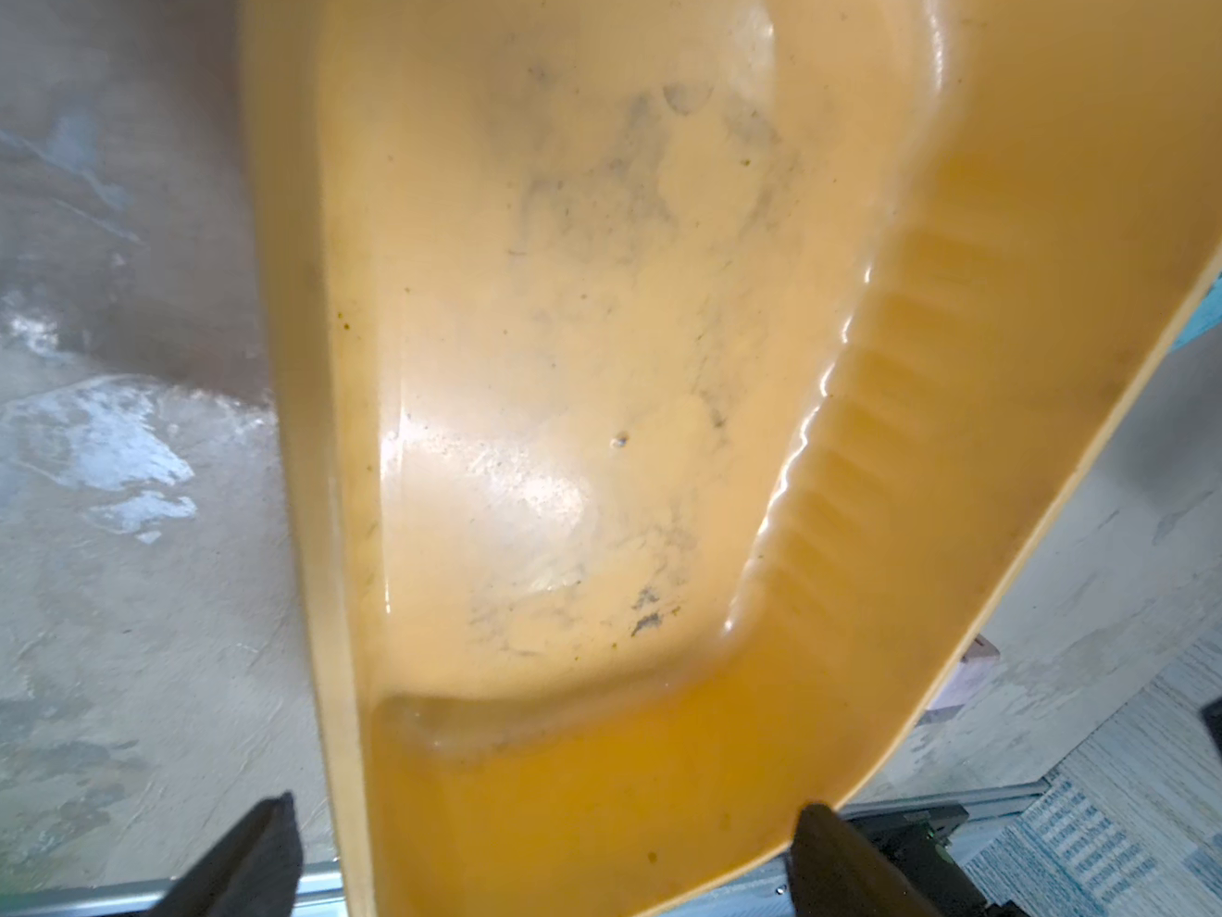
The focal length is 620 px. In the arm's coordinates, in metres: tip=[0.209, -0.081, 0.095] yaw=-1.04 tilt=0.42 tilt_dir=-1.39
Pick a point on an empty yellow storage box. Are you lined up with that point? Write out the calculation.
Empty yellow storage box: at (605, 378)
Spot straight below the gripper: (433, 521)
Error right in the picture ~ 0.045 m
Error up in the picture ~ 0.029 m
Picture right, in the arm's axes = (cos(yaw), sin(yaw)) = (cos(-1.04), sin(-1.04)) = (0.506, -0.862)
Picture up, in the arm's axes = (-sin(yaw), cos(yaw)) = (0.862, 0.506)
Move = error right * picture right + error up * picture up = 0.045 * (0.506, -0.862) + 0.029 * (0.862, 0.506) = (0.048, -0.024) m
Target = tip + move = (0.209, -0.081) + (0.048, -0.024) = (0.257, -0.105) m
Length of the move = sqrt(0.048**2 + (-0.024)**2) = 0.054 m
Lined up (within 0.02 m)? 0.054 >= 0.02, so no
